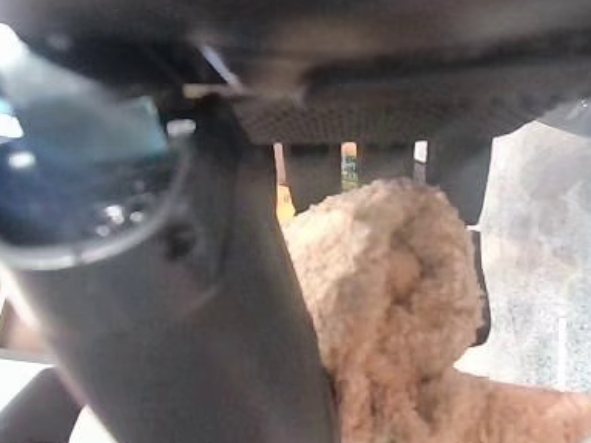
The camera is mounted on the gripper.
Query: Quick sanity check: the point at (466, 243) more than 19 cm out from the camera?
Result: No
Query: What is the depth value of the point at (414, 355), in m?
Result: That's 0.079 m.
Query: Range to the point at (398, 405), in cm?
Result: I'd say 7.8 cm.
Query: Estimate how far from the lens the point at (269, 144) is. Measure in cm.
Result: 7.0 cm.
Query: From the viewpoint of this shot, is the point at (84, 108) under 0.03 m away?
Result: No
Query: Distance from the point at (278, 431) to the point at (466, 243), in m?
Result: About 0.048 m.
